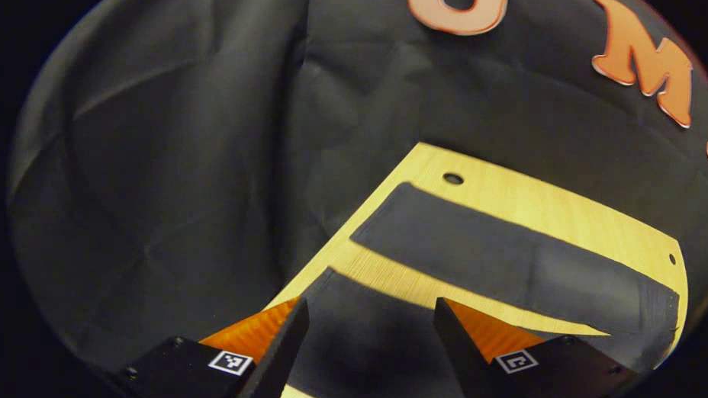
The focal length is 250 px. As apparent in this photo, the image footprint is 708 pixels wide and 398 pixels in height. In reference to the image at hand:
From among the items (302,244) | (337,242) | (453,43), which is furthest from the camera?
(302,244)

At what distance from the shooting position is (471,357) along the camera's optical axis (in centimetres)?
7.1

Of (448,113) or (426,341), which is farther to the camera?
(448,113)

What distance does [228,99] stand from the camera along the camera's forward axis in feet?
1.657

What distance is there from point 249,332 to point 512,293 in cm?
28.4

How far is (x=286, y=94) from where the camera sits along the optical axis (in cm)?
63.3

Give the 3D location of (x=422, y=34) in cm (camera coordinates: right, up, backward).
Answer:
(15.5, 44.7, -44.1)

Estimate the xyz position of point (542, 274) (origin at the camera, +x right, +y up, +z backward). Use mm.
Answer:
(260, -122, -248)

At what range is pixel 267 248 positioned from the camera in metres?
0.778

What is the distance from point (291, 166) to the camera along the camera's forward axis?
763 mm

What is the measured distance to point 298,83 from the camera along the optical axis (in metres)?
0.639

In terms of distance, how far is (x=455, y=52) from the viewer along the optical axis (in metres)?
0.433

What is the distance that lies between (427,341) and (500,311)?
0.337ft

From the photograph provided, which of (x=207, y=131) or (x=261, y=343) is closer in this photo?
(x=261, y=343)

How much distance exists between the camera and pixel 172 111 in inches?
16.56

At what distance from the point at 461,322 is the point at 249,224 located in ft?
2.262

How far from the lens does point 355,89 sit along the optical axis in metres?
0.608

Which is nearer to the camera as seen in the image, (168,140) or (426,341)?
(426,341)

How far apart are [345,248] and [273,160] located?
50.2cm

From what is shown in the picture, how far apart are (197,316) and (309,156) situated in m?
0.719

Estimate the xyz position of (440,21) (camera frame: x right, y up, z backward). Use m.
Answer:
(0.182, 0.446, -0.375)

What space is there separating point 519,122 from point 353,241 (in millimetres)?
498

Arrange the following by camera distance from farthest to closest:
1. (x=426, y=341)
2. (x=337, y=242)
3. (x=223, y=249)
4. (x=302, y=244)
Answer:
(x=302, y=244) > (x=223, y=249) > (x=337, y=242) > (x=426, y=341)
